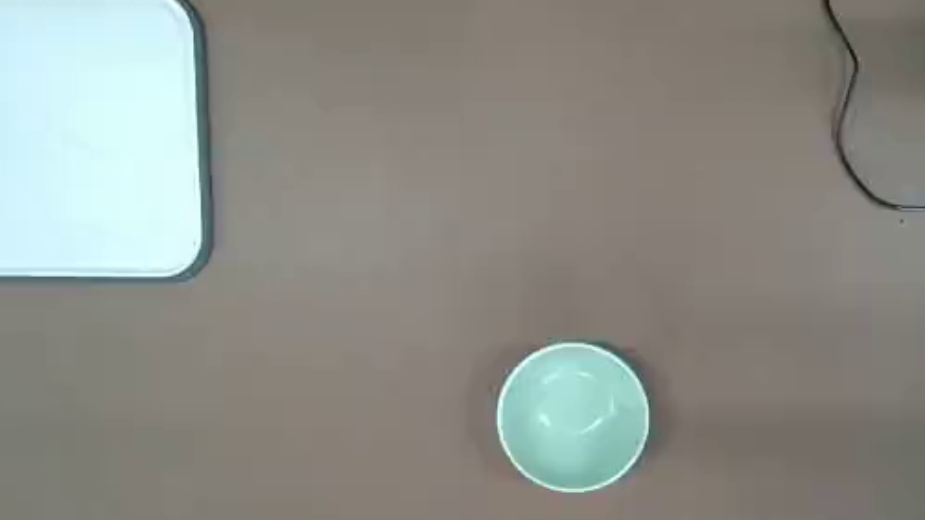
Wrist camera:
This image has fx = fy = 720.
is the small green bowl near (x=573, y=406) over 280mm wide no
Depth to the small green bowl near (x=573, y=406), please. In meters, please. 0.608m, roughly.
